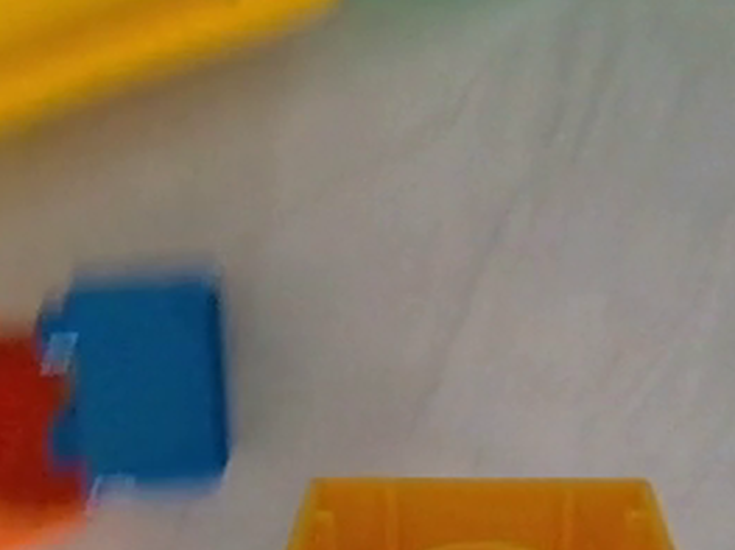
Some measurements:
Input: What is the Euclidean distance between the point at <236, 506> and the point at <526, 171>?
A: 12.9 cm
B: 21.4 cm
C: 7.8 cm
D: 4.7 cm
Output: C
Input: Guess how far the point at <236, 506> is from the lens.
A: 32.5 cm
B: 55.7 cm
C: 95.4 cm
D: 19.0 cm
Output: D
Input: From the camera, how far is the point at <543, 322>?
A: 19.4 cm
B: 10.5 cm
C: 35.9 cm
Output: A
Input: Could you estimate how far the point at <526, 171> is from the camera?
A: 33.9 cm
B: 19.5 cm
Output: B
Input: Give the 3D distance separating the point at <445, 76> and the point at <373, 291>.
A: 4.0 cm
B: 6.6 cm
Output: A
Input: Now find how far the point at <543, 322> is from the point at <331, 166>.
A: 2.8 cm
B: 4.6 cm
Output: B
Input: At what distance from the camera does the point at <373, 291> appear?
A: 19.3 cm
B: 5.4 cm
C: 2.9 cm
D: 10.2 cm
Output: A
